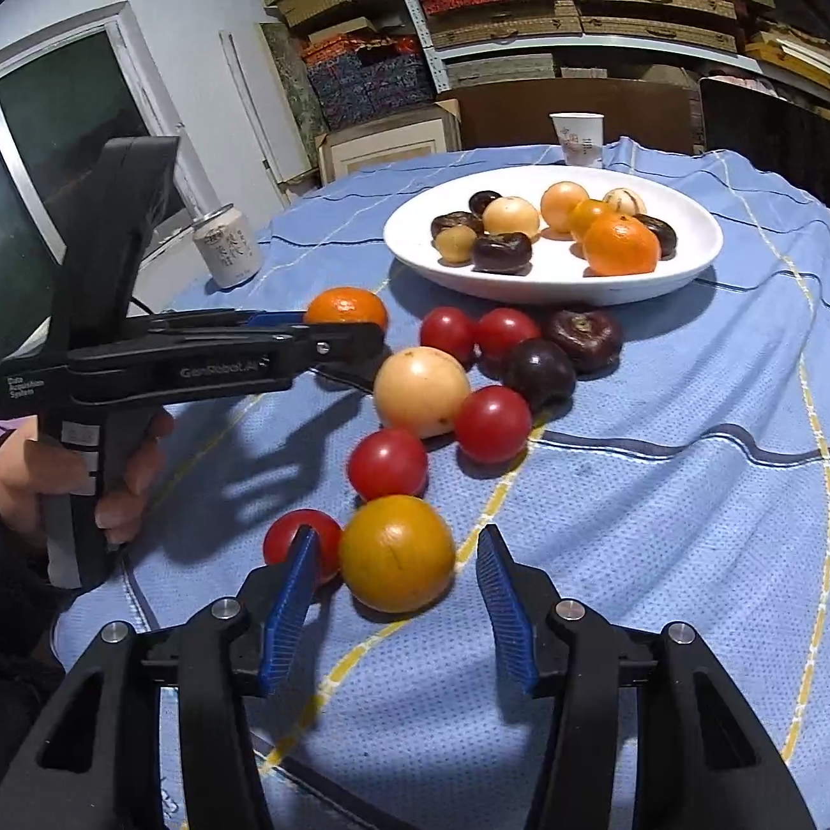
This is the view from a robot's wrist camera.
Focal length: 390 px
The distance from the camera to the dark wrinkled brown fruit at 590,338 comes out to 16.2 centimeters.
The red cherry tomato at 495,419 measures 2.8 centimeters across.
Weighing the blue checked cloth at 722,485 against the white plate at 551,283 for camera distance, the nearer is the blue checked cloth.
